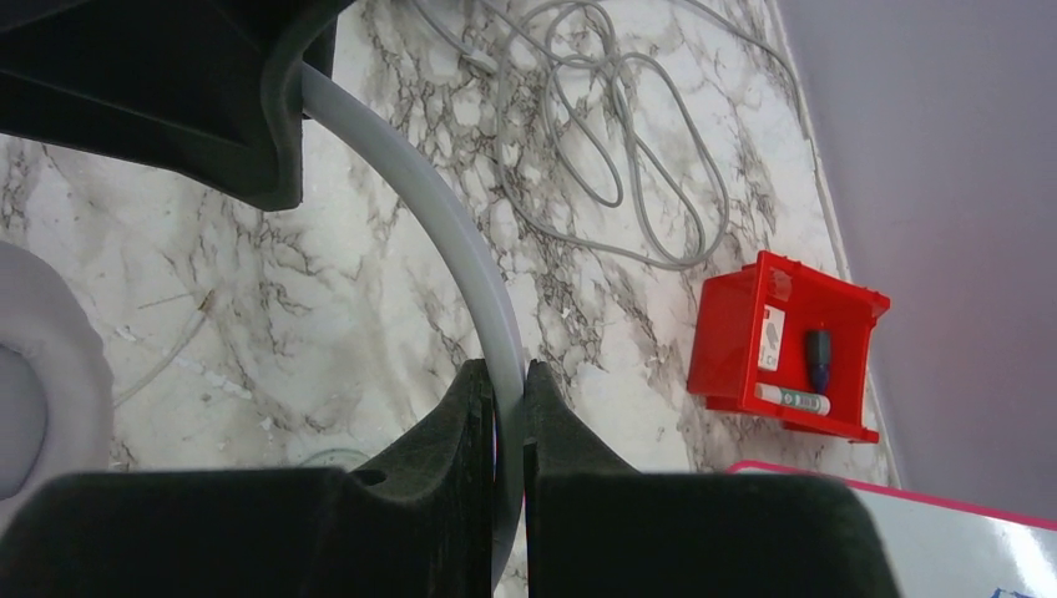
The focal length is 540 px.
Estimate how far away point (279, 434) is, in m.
0.345
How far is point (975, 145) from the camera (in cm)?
43.2
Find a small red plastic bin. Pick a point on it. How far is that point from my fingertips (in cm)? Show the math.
Where the fingertips would meet: at (512, 371), depth: about 14.9 cm
Small red plastic bin: at (824, 304), depth: about 46.8 cm
Ahead = object depth - fingertip depth = 46.8 - 14.9 = 31.9 cm
Right of the fingertips: about 26.0 cm
Down from the fingertips: about -1.7 cm
Straight-line distance = sqrt(ahead^2 + right^2 + down^2) = sqrt(31.9^2 + 26.0^2 + (-1.7)^2) = 41.2 cm
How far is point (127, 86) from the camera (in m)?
0.096
